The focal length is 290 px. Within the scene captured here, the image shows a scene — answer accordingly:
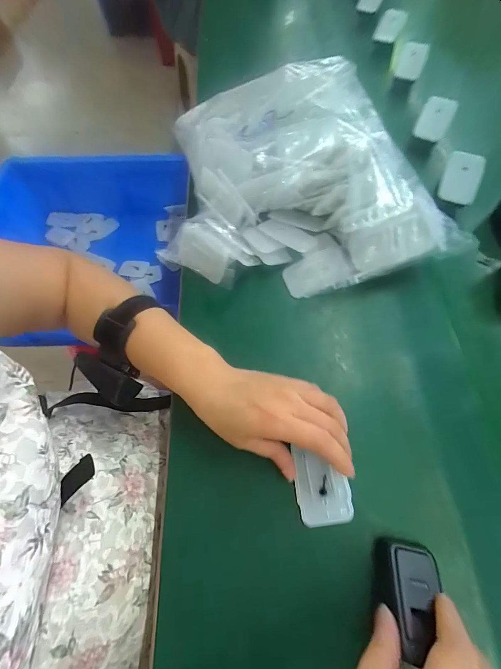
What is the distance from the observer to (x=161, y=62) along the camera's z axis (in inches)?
53.27

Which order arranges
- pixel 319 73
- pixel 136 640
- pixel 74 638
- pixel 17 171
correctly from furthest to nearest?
pixel 17 171 → pixel 319 73 → pixel 136 640 → pixel 74 638

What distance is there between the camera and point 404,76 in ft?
1.55

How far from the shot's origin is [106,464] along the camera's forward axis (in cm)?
28.8

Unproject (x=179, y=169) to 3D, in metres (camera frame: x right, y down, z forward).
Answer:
(-0.150, -0.349, 0.618)

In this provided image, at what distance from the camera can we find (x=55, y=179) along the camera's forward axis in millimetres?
627

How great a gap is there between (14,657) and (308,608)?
0.629 ft

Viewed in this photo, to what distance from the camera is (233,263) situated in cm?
33.3

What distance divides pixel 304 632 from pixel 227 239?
1.155 feet

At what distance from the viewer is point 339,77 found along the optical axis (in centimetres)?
32.3

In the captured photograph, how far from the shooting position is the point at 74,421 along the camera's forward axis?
313 millimetres

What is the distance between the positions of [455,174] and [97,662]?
23.80 inches

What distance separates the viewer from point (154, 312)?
0.28m

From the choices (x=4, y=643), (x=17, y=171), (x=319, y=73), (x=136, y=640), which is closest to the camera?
(x=4, y=643)

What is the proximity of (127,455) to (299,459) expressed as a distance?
180mm

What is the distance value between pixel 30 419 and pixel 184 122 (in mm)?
416

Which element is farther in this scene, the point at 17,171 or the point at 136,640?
the point at 17,171

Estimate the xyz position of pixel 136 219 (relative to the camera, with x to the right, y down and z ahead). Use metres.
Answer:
(-0.282, -0.285, 0.720)

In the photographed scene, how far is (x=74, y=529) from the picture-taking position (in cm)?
24.4

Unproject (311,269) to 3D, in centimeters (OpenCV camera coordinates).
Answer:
(6.9, -7.4, 33.0)

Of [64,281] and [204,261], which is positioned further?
[204,261]

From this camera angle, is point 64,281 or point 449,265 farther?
point 449,265

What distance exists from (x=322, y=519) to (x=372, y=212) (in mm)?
290
